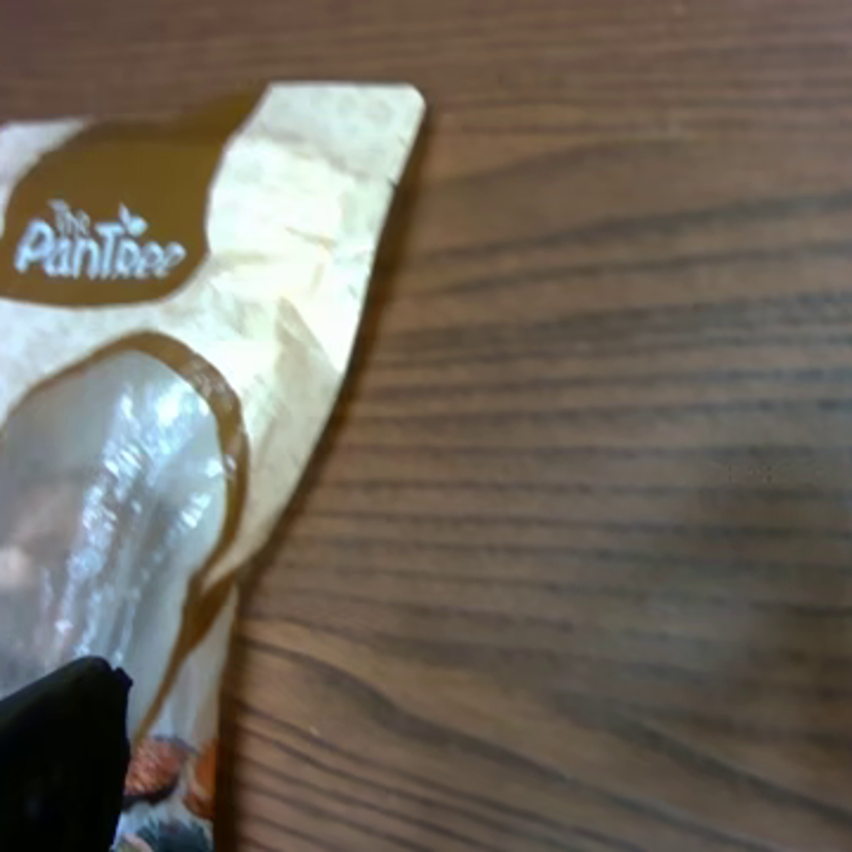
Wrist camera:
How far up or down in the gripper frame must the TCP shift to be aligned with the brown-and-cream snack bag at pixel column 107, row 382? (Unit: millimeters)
up: 7

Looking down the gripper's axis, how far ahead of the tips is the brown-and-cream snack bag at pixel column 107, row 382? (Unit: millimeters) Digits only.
89

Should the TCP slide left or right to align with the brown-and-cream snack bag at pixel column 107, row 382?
left

